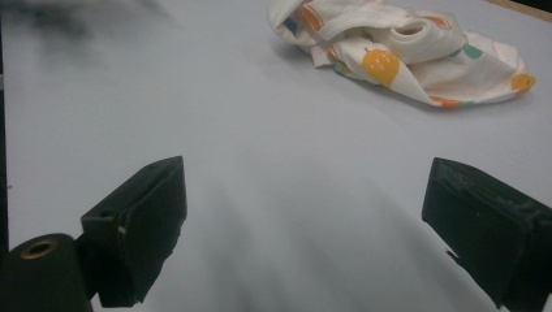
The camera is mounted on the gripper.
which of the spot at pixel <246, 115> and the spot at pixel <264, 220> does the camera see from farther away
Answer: the spot at pixel <246, 115>
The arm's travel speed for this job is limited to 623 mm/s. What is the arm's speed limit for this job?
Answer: The speed limit is 623 mm/s.
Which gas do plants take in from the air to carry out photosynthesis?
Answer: Plants take in carbon dioxide for photosynthesis.
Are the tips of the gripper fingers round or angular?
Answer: They are angular and blocky, with flat faces and sharp edges.
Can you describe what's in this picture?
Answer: A crumpled white fabric item with a colorful print lies on a pale surface, with two dark gripper fingers in the foreground.
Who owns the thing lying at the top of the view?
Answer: The photo doesn't show who owns it, so I can't tell.
